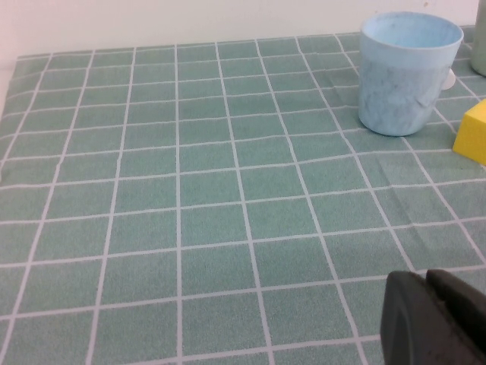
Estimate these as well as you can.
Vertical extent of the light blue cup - 8.5 cm
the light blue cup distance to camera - 34.8 cm
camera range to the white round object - 47.6 cm
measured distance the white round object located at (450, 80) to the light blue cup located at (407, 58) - 15.6 cm
